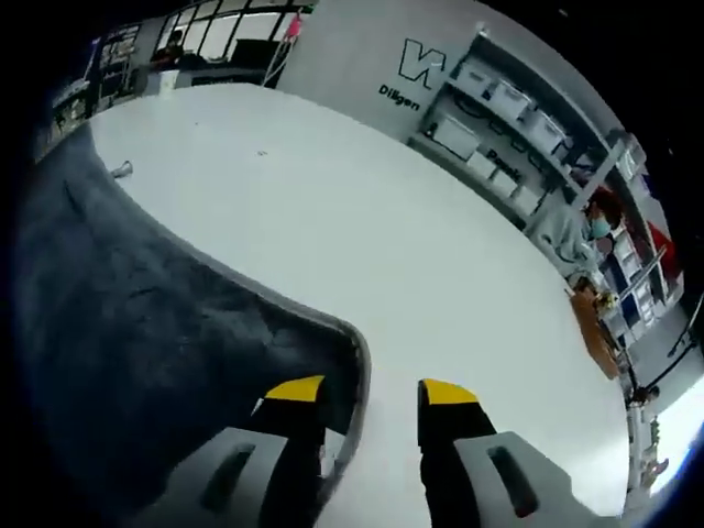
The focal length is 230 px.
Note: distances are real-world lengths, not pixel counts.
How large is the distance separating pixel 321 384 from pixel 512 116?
199.3 cm

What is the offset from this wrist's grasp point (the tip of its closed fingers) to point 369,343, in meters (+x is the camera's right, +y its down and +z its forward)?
(-0.008, -0.005, 0.036)

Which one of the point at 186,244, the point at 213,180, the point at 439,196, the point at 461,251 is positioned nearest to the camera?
the point at 186,244

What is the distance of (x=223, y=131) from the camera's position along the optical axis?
284 mm

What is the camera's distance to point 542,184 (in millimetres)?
1812

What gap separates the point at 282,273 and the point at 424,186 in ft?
1.315

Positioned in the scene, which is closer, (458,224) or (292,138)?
(292,138)

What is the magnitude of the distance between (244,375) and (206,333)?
0.034m

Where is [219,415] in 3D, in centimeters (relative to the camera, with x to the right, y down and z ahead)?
(-7.5, 7.3, 8.7)

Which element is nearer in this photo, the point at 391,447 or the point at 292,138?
the point at 391,447

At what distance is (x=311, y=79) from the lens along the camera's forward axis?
1828mm

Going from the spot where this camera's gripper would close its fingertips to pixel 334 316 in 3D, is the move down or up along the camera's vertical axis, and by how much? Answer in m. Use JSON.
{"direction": "up", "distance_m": 0.025}

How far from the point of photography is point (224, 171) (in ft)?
0.716

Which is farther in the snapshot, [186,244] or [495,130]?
[495,130]

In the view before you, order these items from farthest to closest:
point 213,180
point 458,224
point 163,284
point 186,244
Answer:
point 458,224
point 213,180
point 186,244
point 163,284

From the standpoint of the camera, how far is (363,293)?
0.194m

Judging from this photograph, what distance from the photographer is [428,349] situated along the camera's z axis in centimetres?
18.4

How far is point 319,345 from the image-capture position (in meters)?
0.141

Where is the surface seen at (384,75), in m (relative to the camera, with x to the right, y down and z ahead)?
(0.203, -2.028, 1.732)

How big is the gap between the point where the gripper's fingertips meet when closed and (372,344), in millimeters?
37

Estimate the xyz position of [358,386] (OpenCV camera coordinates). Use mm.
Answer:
(-4, 70, 133)

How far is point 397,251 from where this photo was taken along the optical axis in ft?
0.838

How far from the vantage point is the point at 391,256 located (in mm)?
243

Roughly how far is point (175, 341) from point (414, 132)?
203.1cm

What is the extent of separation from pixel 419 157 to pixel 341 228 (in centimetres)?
59.3

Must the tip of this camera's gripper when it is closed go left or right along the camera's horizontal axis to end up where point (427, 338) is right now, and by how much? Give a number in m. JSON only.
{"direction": "right", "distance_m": 0.043}

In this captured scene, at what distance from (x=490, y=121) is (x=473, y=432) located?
2561 millimetres
